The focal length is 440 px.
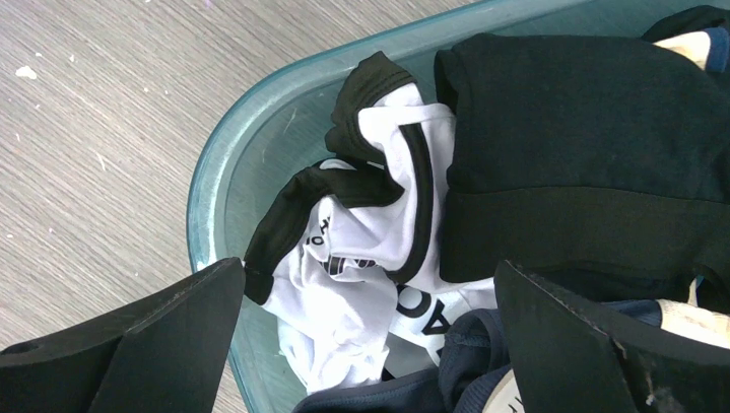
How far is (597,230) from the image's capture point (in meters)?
0.201

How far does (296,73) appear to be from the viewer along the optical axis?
18.6cm

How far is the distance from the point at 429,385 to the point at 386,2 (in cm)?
21.8

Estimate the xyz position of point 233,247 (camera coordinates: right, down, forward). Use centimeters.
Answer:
(-5.9, 1.8, 19.9)

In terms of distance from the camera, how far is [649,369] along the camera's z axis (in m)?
0.065

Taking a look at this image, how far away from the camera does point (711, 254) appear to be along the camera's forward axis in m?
0.224

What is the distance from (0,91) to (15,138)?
2.8 cm

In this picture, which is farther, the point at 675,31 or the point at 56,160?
the point at 56,160

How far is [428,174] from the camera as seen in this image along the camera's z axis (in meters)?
0.173

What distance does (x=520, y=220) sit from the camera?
7.33 inches

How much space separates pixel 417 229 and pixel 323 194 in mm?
62

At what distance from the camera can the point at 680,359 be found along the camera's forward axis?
62 millimetres

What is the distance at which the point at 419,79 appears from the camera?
194 millimetres

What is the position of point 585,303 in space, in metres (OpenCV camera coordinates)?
(0.051, 0.022, 0.099)

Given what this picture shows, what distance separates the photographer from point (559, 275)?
21.0cm

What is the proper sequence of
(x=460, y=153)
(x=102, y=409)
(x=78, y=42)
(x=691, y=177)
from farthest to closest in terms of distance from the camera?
(x=78, y=42), (x=691, y=177), (x=460, y=153), (x=102, y=409)

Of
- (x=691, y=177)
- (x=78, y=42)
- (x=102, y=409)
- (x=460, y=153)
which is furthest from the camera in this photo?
(x=78, y=42)

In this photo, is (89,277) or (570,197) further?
(89,277)

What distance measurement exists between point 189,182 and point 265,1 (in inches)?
4.58

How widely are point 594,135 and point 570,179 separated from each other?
21 mm

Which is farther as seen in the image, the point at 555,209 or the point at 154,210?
the point at 154,210

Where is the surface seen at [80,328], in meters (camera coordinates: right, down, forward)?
(-0.056, 0.024, 0.086)

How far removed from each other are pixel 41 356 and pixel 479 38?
179mm
